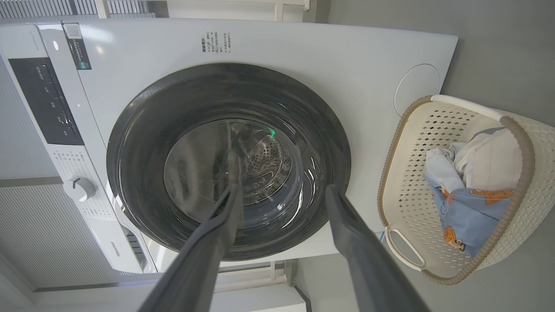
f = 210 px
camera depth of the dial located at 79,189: 40.5 centimeters
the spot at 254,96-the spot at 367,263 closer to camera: The spot at 367,263
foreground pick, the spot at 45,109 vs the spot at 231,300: The spot at 45,109
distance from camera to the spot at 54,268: 136.6 centimeters
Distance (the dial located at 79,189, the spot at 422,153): 67.5 centimeters
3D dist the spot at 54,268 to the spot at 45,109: 172.0 centimeters
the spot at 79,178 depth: 40.6 centimeters
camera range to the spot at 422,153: 42.2 centimeters
